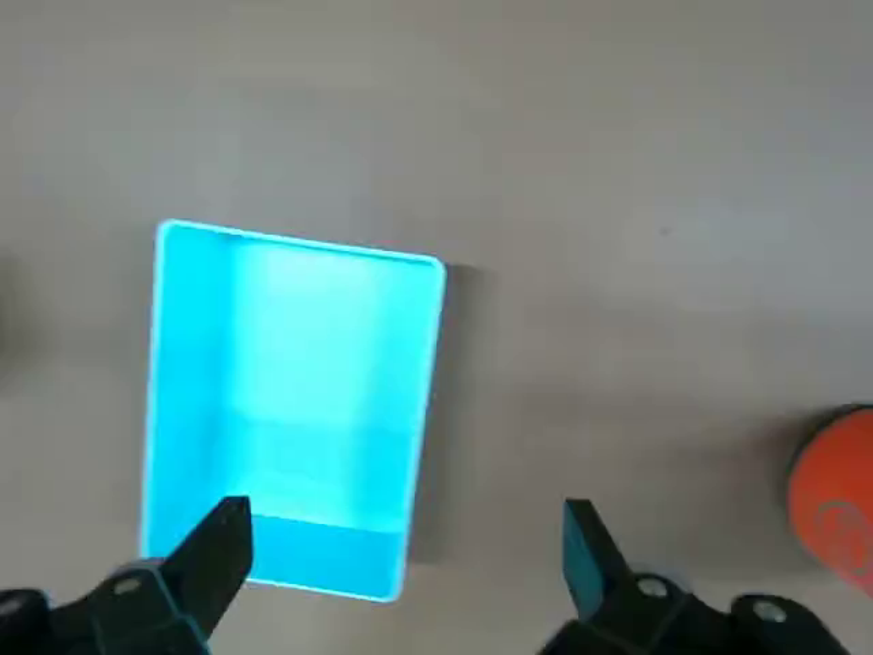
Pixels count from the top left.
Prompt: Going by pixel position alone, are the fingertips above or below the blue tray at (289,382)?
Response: below

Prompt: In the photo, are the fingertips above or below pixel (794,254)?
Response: below

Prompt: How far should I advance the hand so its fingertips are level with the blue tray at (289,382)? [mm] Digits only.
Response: 402

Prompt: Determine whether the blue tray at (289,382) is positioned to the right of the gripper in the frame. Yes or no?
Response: no

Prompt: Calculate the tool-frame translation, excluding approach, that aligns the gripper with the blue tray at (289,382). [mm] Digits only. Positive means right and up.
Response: -157, -52

